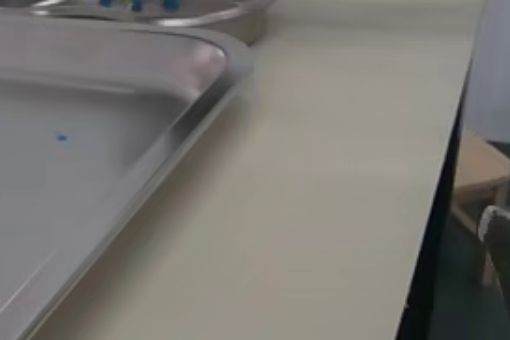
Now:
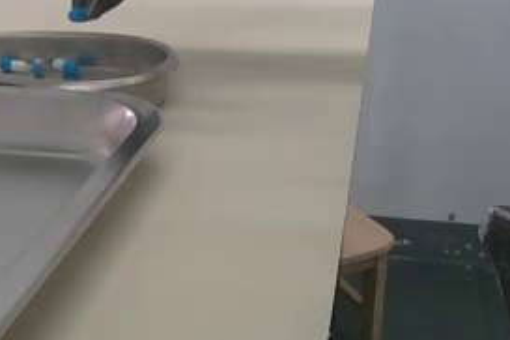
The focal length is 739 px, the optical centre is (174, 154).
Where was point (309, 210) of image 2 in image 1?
[401, 163]
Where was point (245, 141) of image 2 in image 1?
[342, 82]
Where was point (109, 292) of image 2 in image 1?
[185, 243]
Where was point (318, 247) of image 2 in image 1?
[406, 205]
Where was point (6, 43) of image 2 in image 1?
out of view
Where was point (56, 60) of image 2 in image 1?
out of view
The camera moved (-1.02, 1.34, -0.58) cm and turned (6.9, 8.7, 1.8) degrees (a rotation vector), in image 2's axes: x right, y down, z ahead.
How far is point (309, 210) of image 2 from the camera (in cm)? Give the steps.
Match in image 1: (401, 163)
Lens distortion: small
Corrected for the turn = (401, 163) rotated by (-6.9, -8.7, -1.8) degrees = (286, 246)
Parallax in y = 246 - 210 = 36 px
Pixels from centre = 246 - 154 = 92 px
Depth = (focal length * move down - pixels from centre * move ahead) / parallax = (739 * 1.34 - 92 * (-0.58)) / 36 = (990.26 - (-53.36)) / 36 = 1043.62 / 36 = 29.0 cm
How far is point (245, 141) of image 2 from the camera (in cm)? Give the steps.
Match in image 1: (342, 82)
Lens distortion: small
Corrected for the turn = (342, 82) rotated by (-6.9, -8.7, -1.8) degrees = (226, 169)
Parallax in y = 169 - 141 = 28 px
Pixels from centre = 169 - 154 = 15 px
Depth = (focal length * move down - pixels from centre * move ahead) / parallax = (739 * 1.34 - 15 * (-0.58)) / 28 = (990.26 - (-8.7)) / 28 = 998.96 / 28 = 35.7 cm
